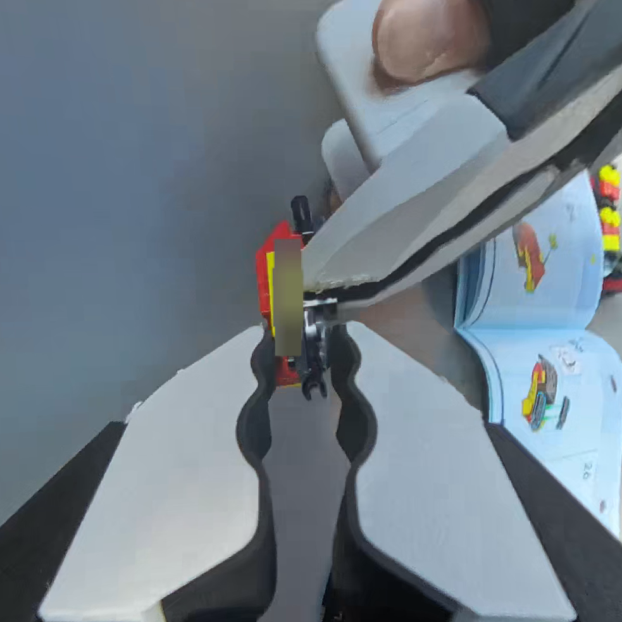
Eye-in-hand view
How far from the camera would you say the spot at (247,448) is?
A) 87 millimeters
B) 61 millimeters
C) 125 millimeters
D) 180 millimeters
A
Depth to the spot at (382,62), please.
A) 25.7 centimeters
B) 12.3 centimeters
B
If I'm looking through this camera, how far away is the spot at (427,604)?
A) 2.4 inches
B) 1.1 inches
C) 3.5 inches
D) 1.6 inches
A
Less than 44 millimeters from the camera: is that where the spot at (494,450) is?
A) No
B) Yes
A
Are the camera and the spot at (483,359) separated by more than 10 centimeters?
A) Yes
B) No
A
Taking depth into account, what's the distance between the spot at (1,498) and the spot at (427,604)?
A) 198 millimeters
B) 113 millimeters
B
